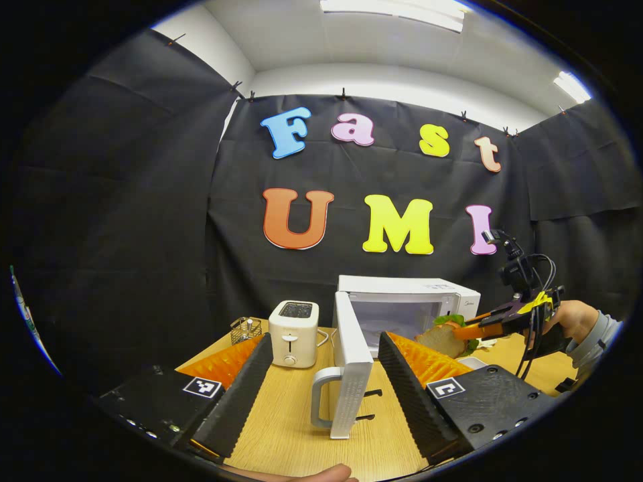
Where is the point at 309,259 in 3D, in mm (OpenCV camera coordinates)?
(-52, 92, 940)

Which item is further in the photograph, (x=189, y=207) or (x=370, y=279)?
(x=189, y=207)

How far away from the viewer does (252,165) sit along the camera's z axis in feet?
3.19

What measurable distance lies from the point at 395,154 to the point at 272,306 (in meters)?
1.05

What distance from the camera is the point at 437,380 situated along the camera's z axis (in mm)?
71

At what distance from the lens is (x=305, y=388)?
1.264ft

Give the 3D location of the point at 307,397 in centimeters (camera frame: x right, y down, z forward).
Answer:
(-3.8, 38.8, 35.0)

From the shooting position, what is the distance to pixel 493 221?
89.1 centimetres

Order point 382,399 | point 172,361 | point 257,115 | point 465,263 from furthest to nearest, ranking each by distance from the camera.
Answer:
point 257,115
point 465,263
point 172,361
point 382,399

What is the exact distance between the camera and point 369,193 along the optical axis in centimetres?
97.4

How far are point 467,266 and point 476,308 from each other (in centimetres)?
52.1

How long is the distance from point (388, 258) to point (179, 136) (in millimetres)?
1160

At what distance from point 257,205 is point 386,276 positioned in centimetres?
70.3

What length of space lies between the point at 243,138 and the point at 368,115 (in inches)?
27.70

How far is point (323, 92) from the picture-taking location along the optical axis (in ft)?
3.33

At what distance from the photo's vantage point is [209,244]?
92.3 centimetres

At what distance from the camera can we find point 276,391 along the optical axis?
1.183ft

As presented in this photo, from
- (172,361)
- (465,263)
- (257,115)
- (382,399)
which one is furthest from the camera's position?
(257,115)

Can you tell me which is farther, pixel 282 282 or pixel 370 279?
pixel 282 282

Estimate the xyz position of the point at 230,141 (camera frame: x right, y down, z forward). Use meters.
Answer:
(-0.496, -0.609, 0.968)

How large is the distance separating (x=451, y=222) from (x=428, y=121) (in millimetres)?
709

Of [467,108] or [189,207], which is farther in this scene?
[467,108]

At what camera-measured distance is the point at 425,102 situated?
0.99 m
